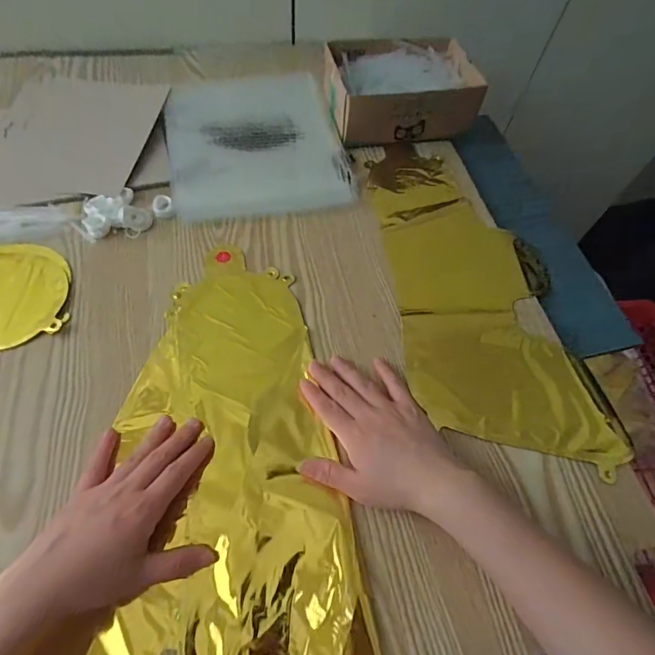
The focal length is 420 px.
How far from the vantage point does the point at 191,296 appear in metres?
0.428

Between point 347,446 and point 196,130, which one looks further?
point 196,130

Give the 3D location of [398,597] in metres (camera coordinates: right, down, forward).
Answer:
(0.052, 0.199, 0.310)

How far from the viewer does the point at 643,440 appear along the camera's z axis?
75.5 cm

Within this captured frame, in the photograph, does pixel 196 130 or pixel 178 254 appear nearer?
pixel 178 254

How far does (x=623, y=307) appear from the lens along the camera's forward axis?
84.1 centimetres

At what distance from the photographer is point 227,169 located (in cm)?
51.4

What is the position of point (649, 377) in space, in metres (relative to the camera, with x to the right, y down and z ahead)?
(0.606, 0.094, 0.797)

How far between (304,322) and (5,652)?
305mm

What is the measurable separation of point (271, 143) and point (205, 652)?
1.717ft

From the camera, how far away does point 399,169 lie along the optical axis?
1.776ft

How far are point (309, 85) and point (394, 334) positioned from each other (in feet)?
1.340

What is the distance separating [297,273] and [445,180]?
23.3 centimetres

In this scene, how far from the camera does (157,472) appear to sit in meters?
0.319

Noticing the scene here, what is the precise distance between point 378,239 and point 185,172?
243mm

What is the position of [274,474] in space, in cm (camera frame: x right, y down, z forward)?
(-4.3, 12.0, 34.4)

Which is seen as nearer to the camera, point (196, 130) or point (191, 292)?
point (191, 292)

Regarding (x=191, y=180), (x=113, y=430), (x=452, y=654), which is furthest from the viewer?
(x=191, y=180)

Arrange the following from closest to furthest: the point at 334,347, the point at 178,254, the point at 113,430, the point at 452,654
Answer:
1. the point at 452,654
2. the point at 113,430
3. the point at 334,347
4. the point at 178,254

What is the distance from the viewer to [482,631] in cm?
30.3

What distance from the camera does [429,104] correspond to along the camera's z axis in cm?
54.0

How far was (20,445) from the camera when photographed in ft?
1.135

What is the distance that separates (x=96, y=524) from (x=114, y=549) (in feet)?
0.067
